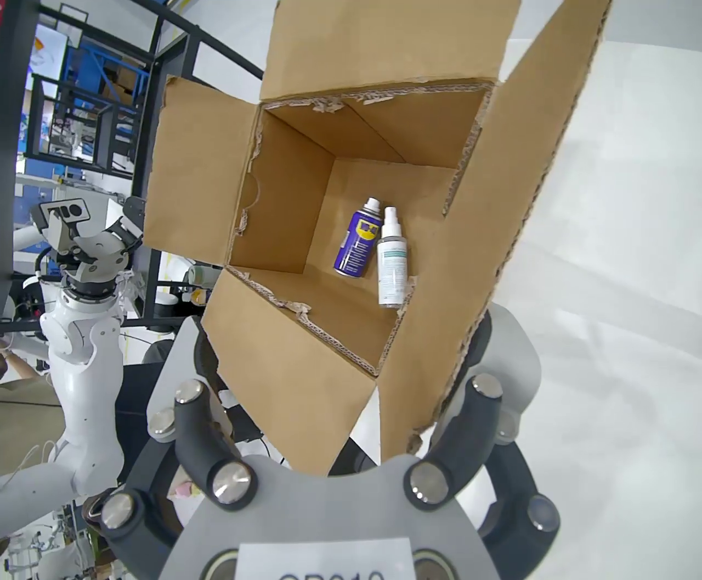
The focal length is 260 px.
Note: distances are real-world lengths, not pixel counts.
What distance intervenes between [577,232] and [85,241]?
0.588 metres

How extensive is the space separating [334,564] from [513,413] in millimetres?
59

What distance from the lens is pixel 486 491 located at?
316 mm

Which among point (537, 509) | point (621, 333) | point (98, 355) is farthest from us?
point (98, 355)

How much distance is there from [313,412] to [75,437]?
1.710ft

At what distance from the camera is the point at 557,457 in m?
0.271

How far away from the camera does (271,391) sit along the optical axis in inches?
11.66

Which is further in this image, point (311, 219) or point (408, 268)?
point (311, 219)

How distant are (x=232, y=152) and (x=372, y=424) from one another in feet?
1.513

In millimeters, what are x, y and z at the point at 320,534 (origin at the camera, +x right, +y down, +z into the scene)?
(-4, 48, 52)

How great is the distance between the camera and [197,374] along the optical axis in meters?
0.088

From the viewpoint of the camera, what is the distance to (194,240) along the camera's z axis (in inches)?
15.47

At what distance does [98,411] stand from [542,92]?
697mm

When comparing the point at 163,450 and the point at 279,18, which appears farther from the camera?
the point at 279,18

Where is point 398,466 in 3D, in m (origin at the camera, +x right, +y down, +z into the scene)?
(0.013, 0.041, 0.062)

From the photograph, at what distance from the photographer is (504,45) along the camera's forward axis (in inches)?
6.34

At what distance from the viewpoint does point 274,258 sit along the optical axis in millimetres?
469

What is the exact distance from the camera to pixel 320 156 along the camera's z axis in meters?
0.448

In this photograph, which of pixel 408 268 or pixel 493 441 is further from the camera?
pixel 408 268

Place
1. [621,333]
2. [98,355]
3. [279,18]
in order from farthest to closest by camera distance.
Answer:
[98,355] > [279,18] > [621,333]

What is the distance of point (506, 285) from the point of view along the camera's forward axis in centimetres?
30.9

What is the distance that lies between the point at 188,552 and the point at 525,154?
14.7cm

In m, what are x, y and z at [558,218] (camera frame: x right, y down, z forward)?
(0.231, -0.076, 0.274)
